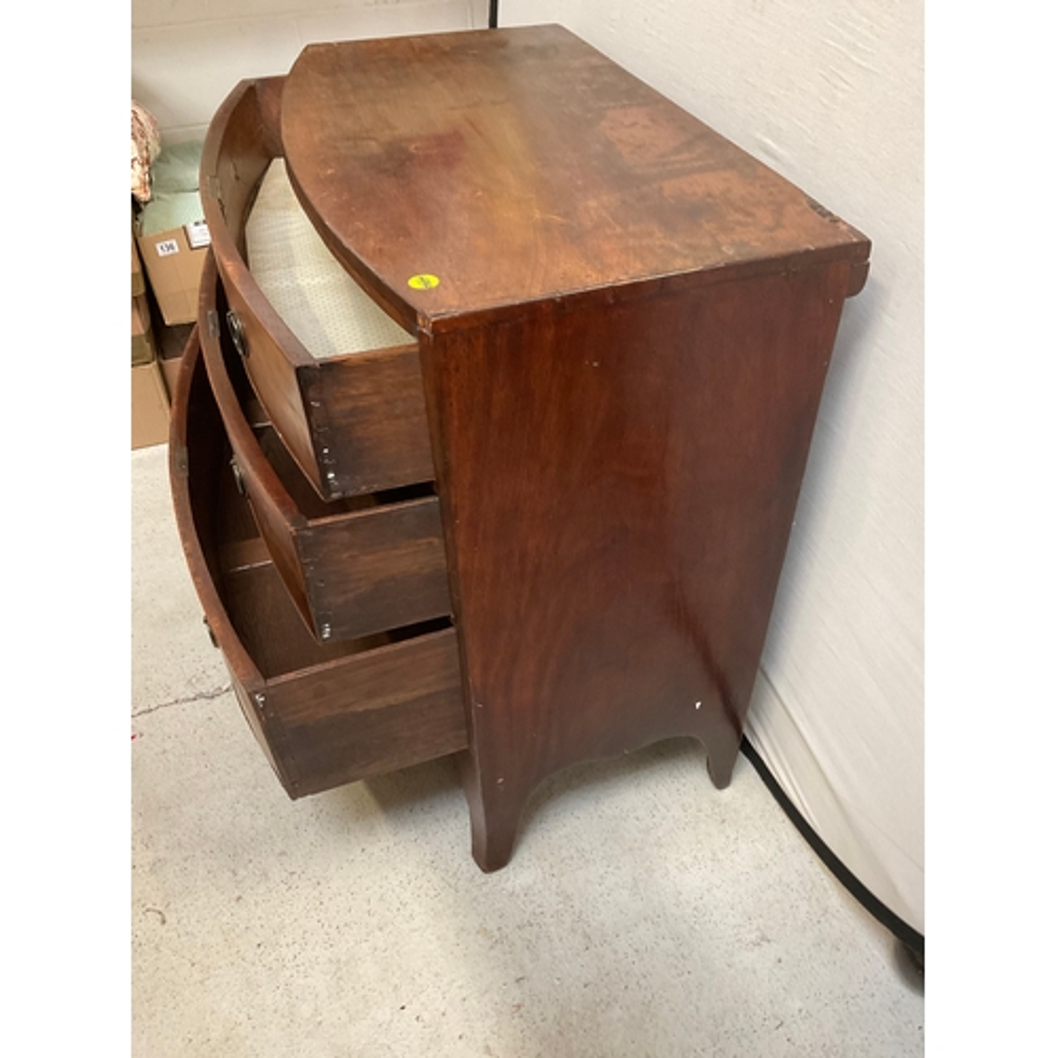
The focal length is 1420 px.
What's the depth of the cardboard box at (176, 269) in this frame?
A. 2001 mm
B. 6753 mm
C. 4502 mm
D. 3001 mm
D
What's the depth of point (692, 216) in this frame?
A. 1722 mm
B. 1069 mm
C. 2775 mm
A
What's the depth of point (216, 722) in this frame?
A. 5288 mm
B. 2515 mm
B
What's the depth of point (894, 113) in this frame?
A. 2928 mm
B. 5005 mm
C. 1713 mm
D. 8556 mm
C
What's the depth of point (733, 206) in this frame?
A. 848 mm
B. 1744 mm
B
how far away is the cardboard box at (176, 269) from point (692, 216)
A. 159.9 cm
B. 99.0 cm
A
